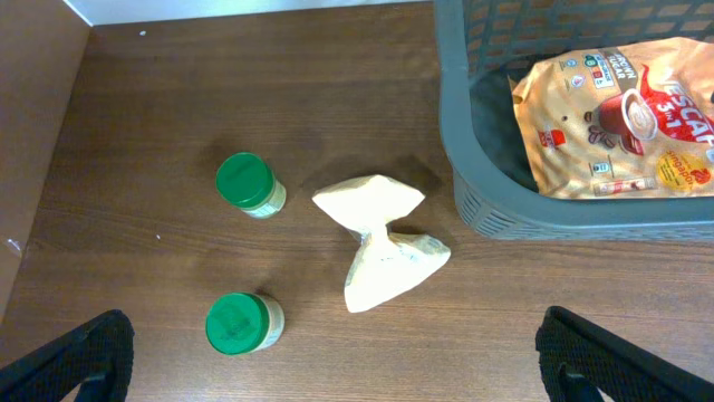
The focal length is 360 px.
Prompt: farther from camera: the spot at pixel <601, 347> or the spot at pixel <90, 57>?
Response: The spot at pixel <90, 57>

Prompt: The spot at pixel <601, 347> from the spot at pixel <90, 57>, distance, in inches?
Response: 32.9 inches

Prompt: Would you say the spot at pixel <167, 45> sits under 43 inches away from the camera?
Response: Yes

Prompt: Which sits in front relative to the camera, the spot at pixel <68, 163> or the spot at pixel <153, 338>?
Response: The spot at pixel <153, 338>

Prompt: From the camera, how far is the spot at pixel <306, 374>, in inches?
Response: 17.6 inches

